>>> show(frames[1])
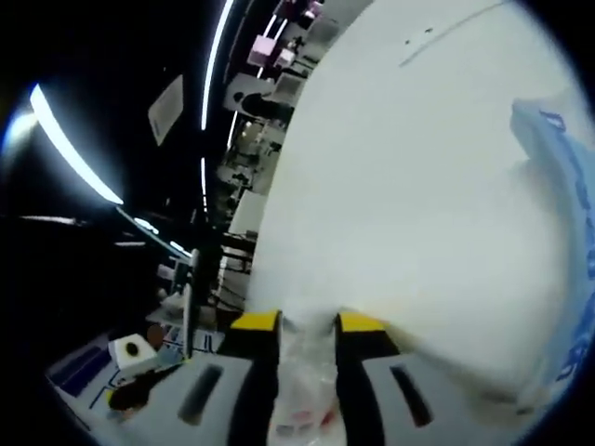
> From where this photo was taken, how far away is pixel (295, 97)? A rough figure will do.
2214 millimeters
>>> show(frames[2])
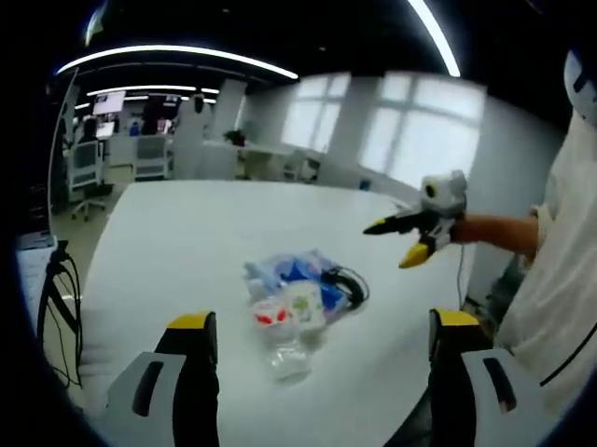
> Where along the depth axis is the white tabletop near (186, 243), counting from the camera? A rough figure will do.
427 millimeters
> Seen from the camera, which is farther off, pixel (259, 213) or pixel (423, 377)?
pixel (259, 213)
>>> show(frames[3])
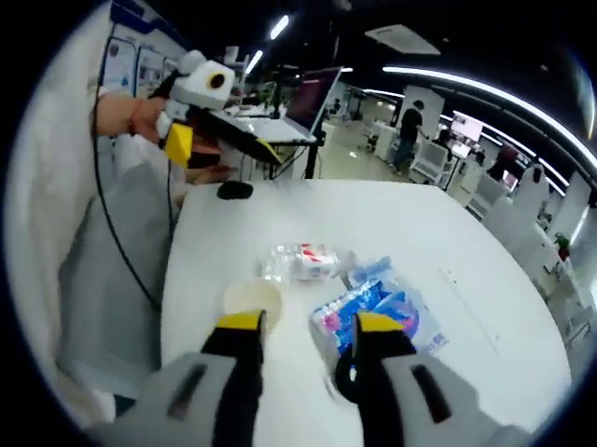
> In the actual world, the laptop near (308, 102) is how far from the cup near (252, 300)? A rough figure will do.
615 millimeters
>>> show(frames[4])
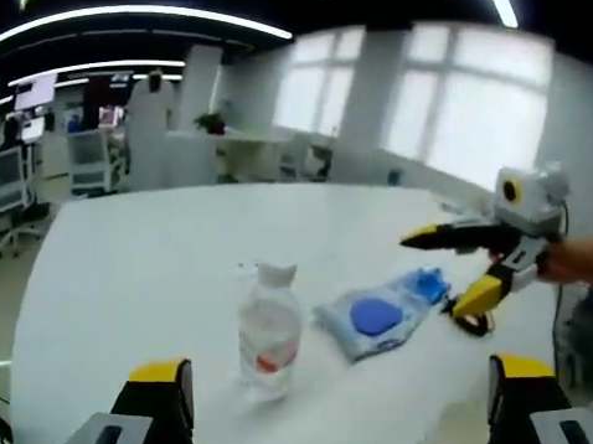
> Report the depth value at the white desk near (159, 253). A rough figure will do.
506 millimeters
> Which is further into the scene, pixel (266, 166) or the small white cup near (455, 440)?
pixel (266, 166)
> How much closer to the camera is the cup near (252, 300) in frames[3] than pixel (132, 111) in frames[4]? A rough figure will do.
1701 millimeters
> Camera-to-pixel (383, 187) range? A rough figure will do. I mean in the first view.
131 millimeters
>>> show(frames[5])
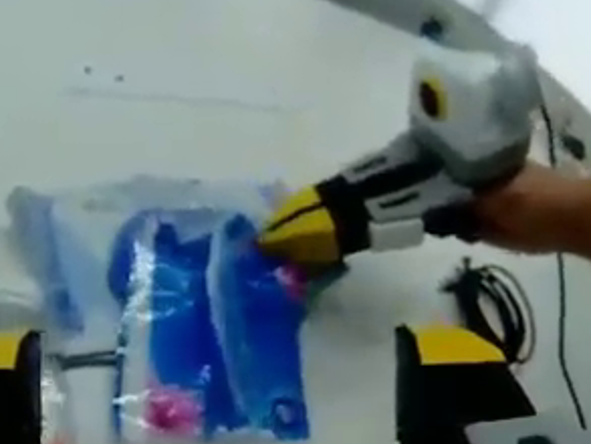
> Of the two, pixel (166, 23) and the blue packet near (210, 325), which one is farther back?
pixel (166, 23)
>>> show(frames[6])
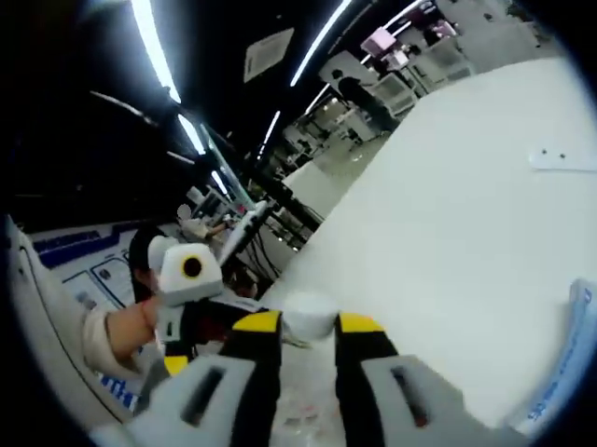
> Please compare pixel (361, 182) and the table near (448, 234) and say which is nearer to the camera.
the table near (448, 234)
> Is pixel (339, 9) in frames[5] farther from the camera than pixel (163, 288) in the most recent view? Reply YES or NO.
YES
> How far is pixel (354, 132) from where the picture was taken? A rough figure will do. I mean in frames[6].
4069 millimeters
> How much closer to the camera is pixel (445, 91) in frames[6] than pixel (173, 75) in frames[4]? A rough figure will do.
4340 millimeters
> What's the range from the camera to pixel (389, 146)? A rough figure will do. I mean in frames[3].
3625 millimeters
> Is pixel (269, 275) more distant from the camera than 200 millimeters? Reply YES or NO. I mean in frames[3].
YES
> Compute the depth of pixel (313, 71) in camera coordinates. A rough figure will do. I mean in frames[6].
4386 millimeters
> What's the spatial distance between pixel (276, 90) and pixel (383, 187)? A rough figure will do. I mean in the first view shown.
2715 millimeters
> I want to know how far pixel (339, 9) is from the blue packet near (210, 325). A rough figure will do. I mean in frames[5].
1142 millimeters
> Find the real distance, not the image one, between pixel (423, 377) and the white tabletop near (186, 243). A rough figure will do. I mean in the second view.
606 millimeters
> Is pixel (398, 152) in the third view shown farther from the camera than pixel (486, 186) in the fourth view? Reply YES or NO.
YES
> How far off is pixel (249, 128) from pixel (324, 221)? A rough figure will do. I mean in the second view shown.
5950 millimeters
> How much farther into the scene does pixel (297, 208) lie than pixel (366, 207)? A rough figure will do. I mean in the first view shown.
145 millimeters
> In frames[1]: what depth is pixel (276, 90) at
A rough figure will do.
2122 millimeters
